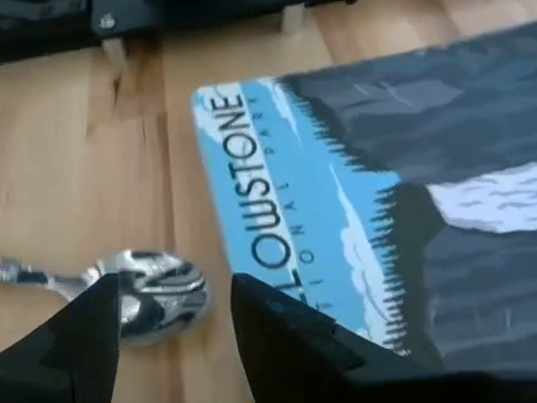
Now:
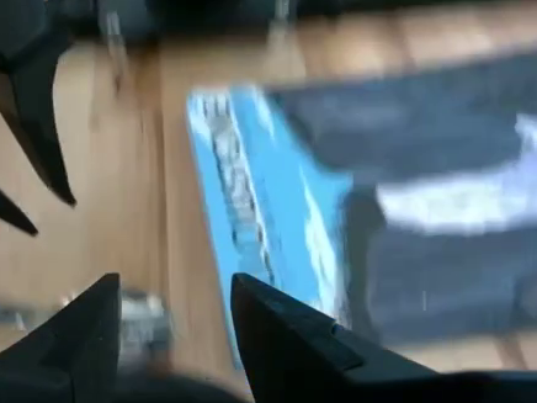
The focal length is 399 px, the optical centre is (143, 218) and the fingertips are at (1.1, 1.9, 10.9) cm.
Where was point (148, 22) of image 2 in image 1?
[147, 17]
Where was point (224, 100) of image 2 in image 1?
[235, 93]
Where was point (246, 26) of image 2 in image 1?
[258, 12]
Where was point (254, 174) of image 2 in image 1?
[275, 177]
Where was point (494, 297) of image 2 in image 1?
out of view
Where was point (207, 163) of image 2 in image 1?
[218, 168]
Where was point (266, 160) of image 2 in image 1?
[289, 160]
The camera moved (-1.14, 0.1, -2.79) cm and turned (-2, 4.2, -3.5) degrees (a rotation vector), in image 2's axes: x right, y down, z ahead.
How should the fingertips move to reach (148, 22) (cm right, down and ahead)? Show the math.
In image 1: (147, 17)
Lens distortion: small
Corrected for the turn = (147, 17) rotated by (2, -4.2, 3.5) degrees = (130, -1)
Shift in y = -1 − 22 = -23 px
Pixels from centre = -1 − 218 = -219 px
Depth = (focal length × move down − pixels from centre × move ahead) ÷ shift = (399 × 0.1 − (-219) × (-2.79)) ÷ (-23) = (39.9 − 611.01) ÷ (-23) = -571.11 ÷ (-23) = 24.8 cm
Right of the camera = (x − centre x) × depth ÷ focal length = (148 − 143) × 24.8 ÷ 399 = 0.3 cm
Down from the camera = (y − centre y) × depth ÷ focal length = (22 − 218) × 24.8 ÷ 399 = -12.2 cm
Offset = (right, down, depth) − fingertips = (0.3, -12.2, 24.8) − (1.1, 1.9, 10.9) = (-0.8, -14.1, 13.9) cm
Between the fingers? no
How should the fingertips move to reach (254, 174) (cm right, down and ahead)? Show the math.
In image 1: (275, 177)
Lens distortion: small
Corrected for the turn = (275, 177) rotated by (2, -4.2, 3.5) degrees = (246, 171)
Shift in x = 246 − 254 = -8 px, too small to triangulate
Estimated depth ≈ 20.6 cm
Right of the camera = (x − centre x) × depth ÷ focal length = (254 − 143) × 20.6 ÷ 399 = 5.7 cm
Down from the camera = (y − centre y) × depth ÷ focal length = (174 − 218) × 20.6 ÷ 399 = -2.3 cm
Offset = (right, down, depth) − fingertips = (5.7, -2.3, 20.6) − (1.1, 1.9, 10.9) = (4.6, -4.2, 9.7) cm
Between the fingers? no
